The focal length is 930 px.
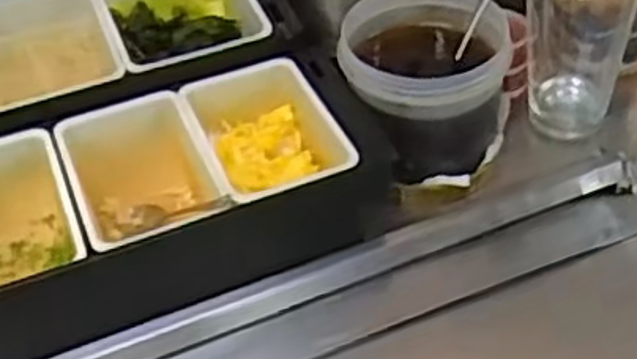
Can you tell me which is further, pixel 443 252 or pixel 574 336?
pixel 574 336

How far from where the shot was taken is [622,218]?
2.234 feet

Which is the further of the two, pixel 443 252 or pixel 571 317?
pixel 571 317

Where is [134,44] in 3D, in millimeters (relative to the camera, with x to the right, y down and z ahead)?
(-146, -107, 748)

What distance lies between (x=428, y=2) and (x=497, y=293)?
0.802 ft

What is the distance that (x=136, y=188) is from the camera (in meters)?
0.683

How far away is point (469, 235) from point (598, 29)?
0.722 ft

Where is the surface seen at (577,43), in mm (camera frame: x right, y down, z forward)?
(214, -113, 757)

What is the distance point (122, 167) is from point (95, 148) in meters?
0.023

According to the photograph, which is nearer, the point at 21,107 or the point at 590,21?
the point at 21,107

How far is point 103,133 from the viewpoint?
67.2 centimetres

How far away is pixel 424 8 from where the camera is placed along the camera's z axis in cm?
69.7

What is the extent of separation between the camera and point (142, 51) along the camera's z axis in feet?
2.459

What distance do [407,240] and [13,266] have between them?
10.91 inches

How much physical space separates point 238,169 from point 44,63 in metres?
0.188

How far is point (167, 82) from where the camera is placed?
0.676 meters

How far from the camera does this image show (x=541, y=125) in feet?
2.501

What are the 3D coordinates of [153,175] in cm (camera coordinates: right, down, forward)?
(-12.0, -0.3, 68.5)

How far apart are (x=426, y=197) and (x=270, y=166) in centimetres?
12.0

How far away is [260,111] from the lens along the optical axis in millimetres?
705

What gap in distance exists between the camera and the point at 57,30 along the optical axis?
0.747 m
